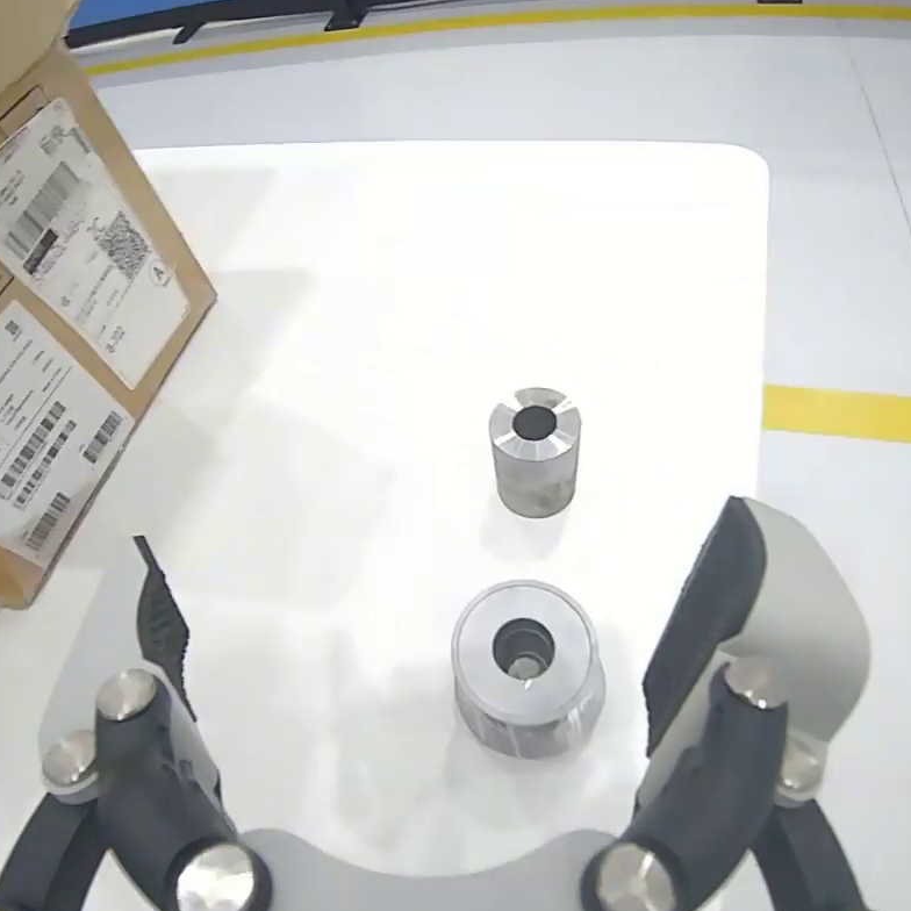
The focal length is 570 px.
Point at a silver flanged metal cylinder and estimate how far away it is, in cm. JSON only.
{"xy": [539, 428], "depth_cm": 24.7}
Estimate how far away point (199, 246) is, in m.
0.427
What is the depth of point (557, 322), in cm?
33.0
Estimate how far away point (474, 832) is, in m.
0.218
